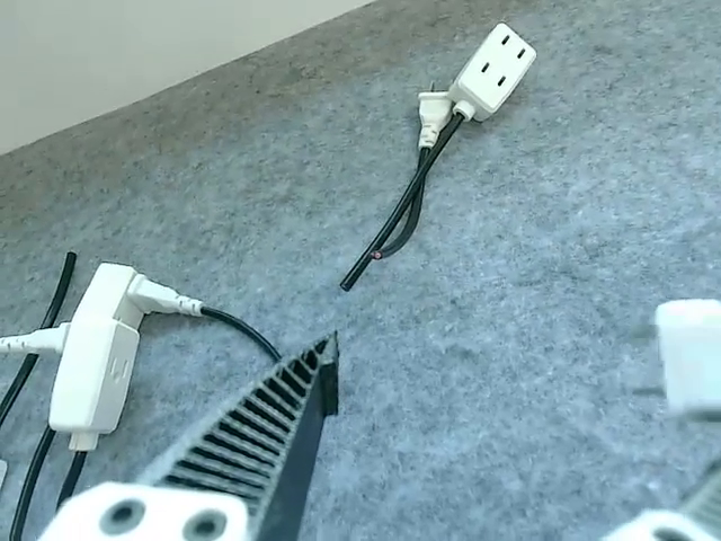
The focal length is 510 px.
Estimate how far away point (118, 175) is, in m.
0.362
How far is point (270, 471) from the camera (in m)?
0.087
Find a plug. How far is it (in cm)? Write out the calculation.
Position in the image: (504, 56)
Edge pixels: (461, 113), (520, 37)
Span in the image = √((520 − 461)² + (113 − 37)²) = 96 px
Physical span ≈ 5.4 cm
Distance from the camera = focal length × physical span / span in the image = 510 × 5.4 / 96 = 28.7 cm
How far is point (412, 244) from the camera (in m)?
0.261
